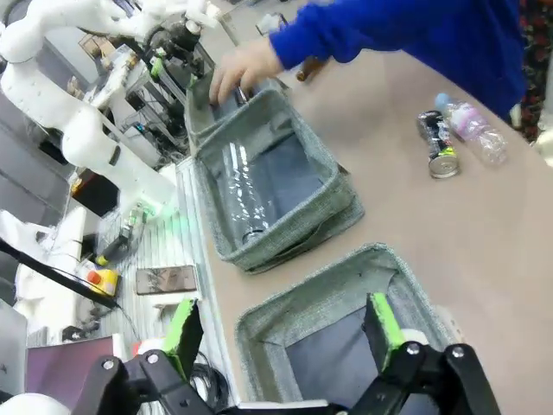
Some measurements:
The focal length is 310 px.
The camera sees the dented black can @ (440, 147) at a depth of 421 mm.
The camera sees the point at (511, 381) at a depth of 256 mm.
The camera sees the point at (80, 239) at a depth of 937 mm.
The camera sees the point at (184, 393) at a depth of 76 mm.
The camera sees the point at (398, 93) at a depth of 574 mm.
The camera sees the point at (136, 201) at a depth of 918 mm.
